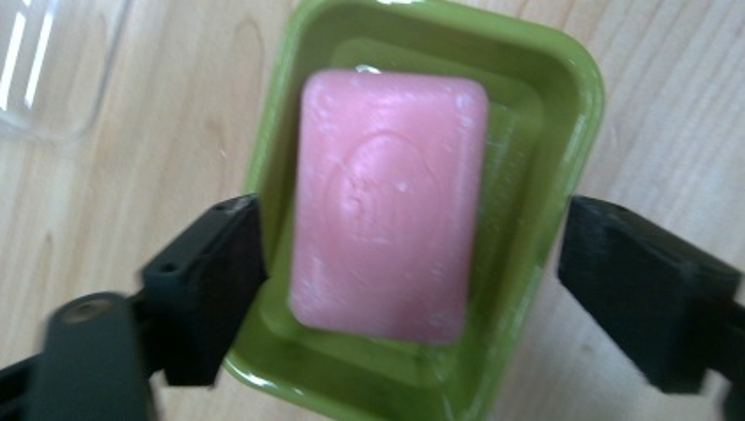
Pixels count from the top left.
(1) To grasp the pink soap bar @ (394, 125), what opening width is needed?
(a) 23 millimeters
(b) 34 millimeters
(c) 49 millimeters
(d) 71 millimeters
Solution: c
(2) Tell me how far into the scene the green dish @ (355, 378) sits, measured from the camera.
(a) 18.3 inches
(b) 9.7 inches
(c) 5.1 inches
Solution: c
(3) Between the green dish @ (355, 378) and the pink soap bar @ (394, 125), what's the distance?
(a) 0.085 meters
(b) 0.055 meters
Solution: a
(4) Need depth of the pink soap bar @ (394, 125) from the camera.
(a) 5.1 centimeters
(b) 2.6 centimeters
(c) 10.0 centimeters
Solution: c
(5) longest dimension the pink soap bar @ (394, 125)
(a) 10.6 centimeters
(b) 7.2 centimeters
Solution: b
